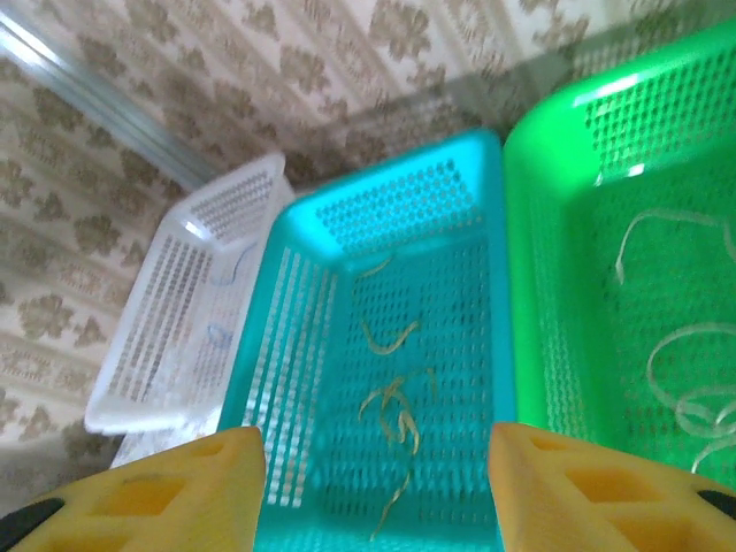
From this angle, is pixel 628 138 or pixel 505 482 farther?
pixel 628 138

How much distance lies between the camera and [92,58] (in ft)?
2.07

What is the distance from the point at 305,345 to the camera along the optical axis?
1.553 feet

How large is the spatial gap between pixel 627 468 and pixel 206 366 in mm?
618

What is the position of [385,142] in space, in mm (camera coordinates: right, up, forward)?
(20, 181, 609)

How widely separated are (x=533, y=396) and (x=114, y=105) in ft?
2.43

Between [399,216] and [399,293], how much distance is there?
82 millimetres

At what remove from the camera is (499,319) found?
29.0 cm

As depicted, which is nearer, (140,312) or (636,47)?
(636,47)

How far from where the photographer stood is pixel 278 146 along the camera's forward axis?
0.69 m

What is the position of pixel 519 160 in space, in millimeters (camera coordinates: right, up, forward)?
(120, 94, 364)

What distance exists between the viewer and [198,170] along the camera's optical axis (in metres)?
0.81

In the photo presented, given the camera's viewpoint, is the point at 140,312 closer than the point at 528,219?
No

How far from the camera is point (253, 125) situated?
0.67 metres

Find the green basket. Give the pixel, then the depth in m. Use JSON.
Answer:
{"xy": [531, 289], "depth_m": 0.302}

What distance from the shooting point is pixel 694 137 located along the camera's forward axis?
36.1cm

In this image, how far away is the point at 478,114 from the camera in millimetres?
516

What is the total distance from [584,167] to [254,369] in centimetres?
35.4
